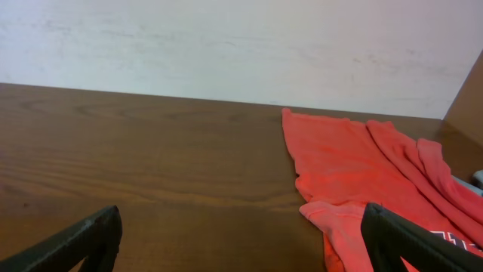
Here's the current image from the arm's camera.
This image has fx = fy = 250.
How much distance separates the camera from the red cloth seen at (363, 165)? In inches, please. Answer in JSON.
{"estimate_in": 16.2}

Tell me the sideways distance I'd have to cover to line up with the red cloth seen at (363, 165). In inches, please. Answer in JSON. Count right as positive.
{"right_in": 8.2}

